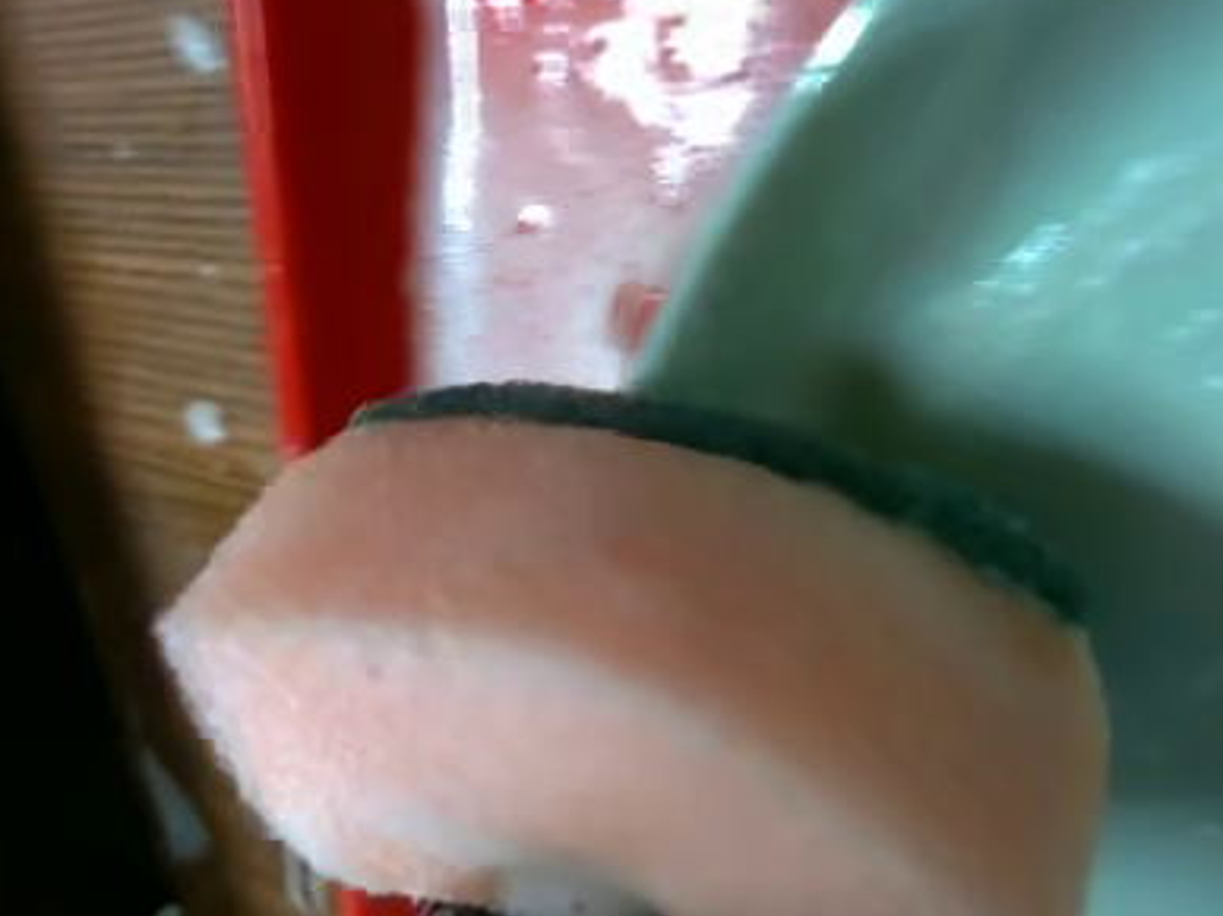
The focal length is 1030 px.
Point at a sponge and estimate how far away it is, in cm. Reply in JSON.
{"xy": [633, 734], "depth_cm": 7.2}
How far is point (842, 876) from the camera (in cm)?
7.2
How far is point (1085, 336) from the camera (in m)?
0.077
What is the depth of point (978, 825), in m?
0.073
